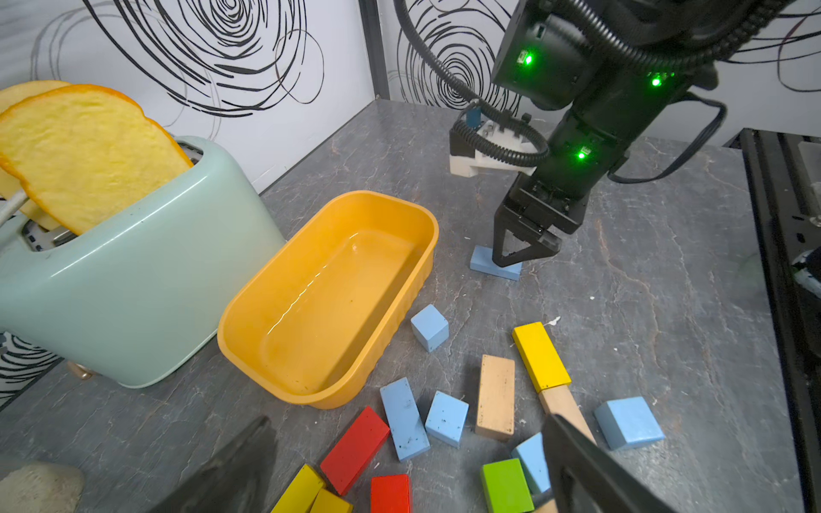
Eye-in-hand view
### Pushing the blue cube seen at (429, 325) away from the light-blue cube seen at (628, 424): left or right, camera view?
left

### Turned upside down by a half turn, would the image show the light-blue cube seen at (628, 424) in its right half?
no

